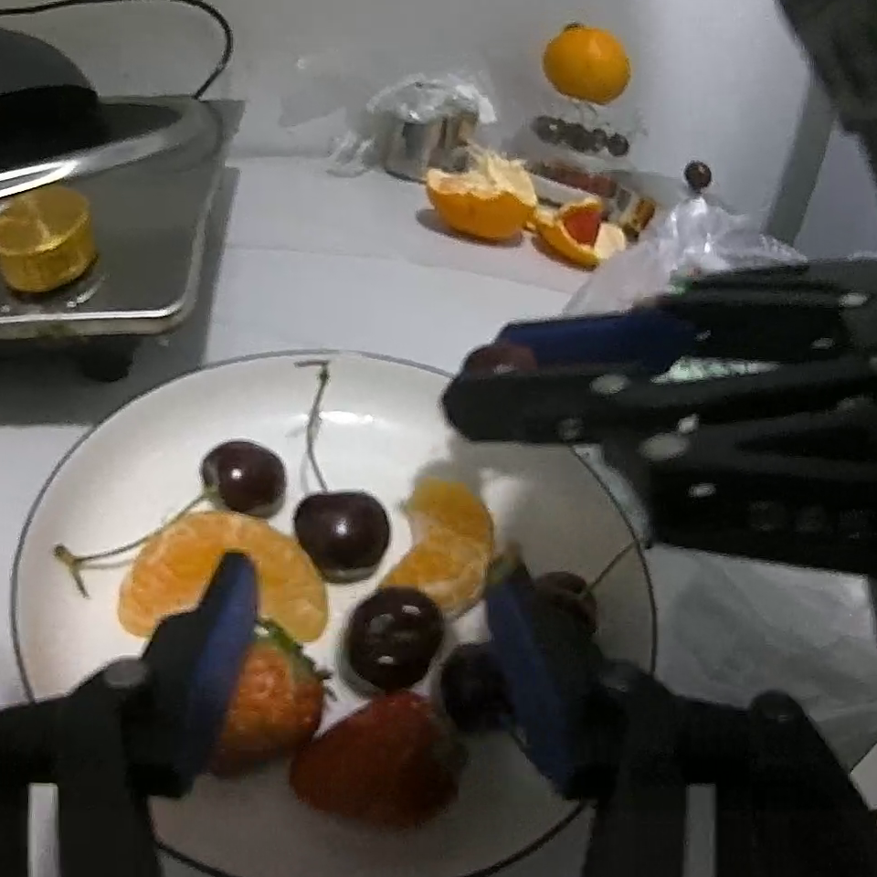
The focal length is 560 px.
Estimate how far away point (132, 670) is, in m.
0.075
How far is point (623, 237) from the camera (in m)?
0.439
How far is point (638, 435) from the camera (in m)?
0.097
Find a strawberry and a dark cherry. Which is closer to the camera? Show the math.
Strawberry: pixel (383, 767), depth ≈ 10.1 cm
Dark cherry: pixel (343, 529), depth ≈ 15.7 cm
Depths: 10.1 < 15.7
Closer to the camera: strawberry
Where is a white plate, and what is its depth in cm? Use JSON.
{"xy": [134, 470], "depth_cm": 17.4}
